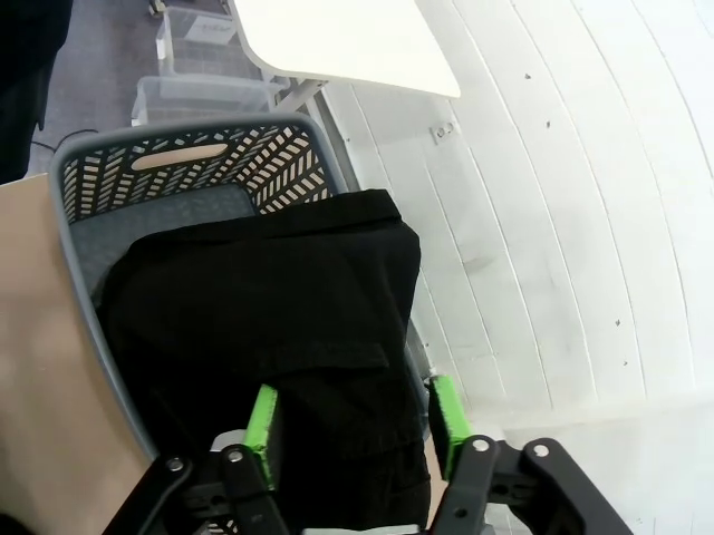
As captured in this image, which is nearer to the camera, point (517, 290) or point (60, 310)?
point (60, 310)

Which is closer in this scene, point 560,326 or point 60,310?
point 60,310

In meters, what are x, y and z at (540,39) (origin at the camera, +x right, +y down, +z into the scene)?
(0.627, -0.779, 1.104)

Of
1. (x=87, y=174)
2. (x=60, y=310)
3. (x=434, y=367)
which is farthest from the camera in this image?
(x=434, y=367)

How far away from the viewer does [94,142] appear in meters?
0.203

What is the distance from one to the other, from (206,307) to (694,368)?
156.0 centimetres

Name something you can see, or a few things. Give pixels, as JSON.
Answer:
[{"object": "basket", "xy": [77, 251]}]

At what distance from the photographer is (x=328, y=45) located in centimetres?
58.1

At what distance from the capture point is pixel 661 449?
1139 millimetres

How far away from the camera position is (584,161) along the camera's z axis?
3.765ft

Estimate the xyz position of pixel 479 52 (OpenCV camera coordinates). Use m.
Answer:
(0.447, -0.783, 1.261)

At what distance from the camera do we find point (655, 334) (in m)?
1.114

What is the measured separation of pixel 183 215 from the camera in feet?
1.169

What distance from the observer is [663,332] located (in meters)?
1.092

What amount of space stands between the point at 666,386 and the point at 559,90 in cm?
111.4

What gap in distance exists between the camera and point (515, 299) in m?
1.455

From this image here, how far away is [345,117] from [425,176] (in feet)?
1.595

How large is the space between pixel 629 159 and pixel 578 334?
65.4 cm
